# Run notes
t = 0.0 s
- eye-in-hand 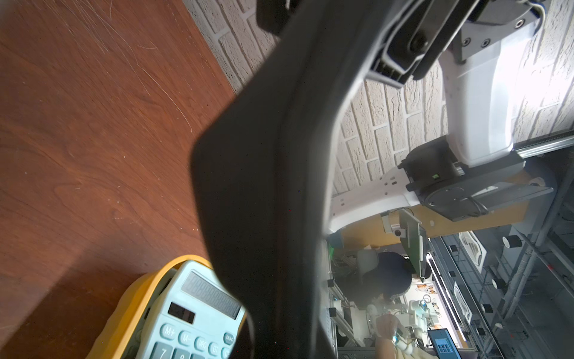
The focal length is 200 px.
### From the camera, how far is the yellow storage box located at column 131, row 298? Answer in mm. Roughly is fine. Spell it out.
one hundred eighty-seven millimetres

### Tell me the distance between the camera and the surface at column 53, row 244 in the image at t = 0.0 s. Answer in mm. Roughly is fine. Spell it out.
one hundred seventy-five millimetres

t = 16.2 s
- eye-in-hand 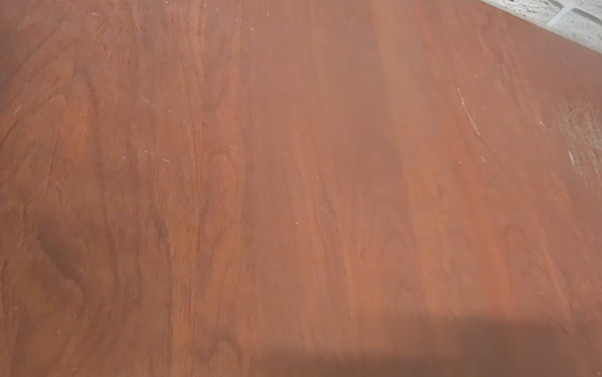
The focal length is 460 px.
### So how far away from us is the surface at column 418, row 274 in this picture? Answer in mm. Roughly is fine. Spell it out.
three hundred forty-four millimetres

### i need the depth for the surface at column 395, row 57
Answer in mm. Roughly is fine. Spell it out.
four hundred forty-two millimetres

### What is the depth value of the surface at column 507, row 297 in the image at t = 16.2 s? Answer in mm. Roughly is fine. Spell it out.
three hundred seventy-six millimetres

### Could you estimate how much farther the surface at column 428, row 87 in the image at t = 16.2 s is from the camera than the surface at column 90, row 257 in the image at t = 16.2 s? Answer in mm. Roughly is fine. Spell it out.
two hundred three millimetres

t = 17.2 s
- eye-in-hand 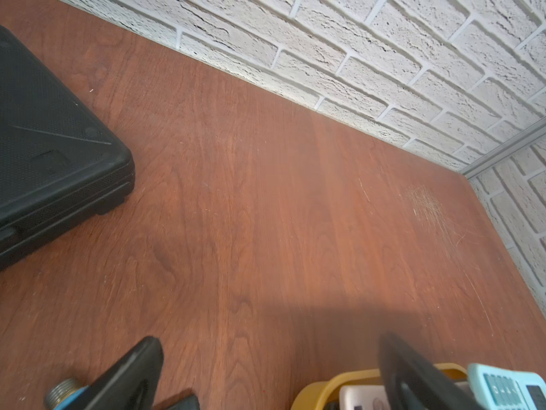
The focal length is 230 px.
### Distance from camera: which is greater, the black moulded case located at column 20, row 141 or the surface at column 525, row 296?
the surface at column 525, row 296

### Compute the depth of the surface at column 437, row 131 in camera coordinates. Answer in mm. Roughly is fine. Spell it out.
six hundred forty-two millimetres

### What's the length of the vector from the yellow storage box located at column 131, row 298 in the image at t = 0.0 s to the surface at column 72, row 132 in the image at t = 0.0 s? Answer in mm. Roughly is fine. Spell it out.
one hundred seventy millimetres

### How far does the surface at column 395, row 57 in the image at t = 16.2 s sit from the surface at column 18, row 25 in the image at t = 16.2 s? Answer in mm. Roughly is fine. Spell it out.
three hundred fourteen millimetres

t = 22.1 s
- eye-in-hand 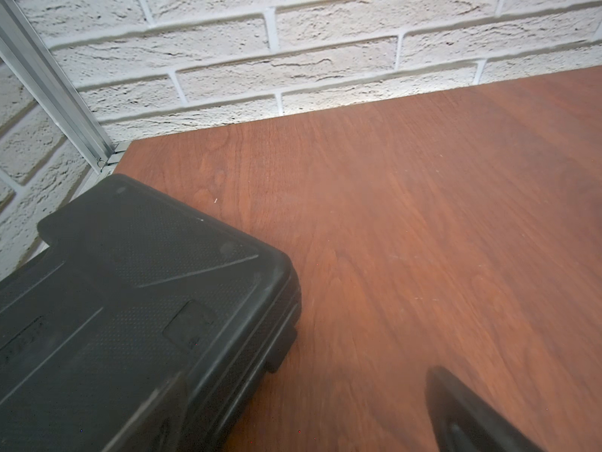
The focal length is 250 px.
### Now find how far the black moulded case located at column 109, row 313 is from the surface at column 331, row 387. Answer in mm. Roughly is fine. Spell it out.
one hundred thirty-one millimetres

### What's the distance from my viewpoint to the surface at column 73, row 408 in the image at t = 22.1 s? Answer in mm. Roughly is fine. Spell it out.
one hundred nine millimetres

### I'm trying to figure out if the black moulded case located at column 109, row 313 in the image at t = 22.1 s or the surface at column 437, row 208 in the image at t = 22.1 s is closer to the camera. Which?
the black moulded case located at column 109, row 313 in the image at t = 22.1 s

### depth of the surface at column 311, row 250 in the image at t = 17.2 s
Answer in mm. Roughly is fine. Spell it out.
three hundred thirty-three millimetres

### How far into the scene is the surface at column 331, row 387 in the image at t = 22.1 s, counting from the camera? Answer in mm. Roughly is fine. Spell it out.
one hundred fifty-two millimetres

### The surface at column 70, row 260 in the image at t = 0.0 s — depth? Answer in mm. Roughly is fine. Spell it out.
one hundred eighty-two millimetres

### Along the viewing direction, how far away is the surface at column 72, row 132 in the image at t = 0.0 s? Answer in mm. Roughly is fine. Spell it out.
two hundred eight millimetres

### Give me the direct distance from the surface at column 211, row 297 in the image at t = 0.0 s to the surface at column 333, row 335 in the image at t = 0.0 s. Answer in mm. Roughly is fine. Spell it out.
two hundred one millimetres

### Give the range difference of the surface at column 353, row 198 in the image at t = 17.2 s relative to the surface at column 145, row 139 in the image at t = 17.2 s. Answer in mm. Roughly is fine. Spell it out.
one hundred thirty millimetres

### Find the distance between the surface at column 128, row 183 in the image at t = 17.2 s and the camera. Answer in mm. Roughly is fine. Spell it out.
two hundred thirty-three millimetres

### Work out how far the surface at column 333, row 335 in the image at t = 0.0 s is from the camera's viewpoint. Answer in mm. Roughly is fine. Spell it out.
seventy millimetres

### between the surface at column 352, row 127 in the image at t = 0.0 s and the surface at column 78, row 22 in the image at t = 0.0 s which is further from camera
the surface at column 352, row 127 in the image at t = 0.0 s

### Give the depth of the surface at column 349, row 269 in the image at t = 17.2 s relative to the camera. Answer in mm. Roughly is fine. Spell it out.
three hundred forty-seven millimetres

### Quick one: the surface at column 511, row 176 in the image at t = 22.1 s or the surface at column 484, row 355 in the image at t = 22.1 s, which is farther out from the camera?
the surface at column 511, row 176 in the image at t = 22.1 s

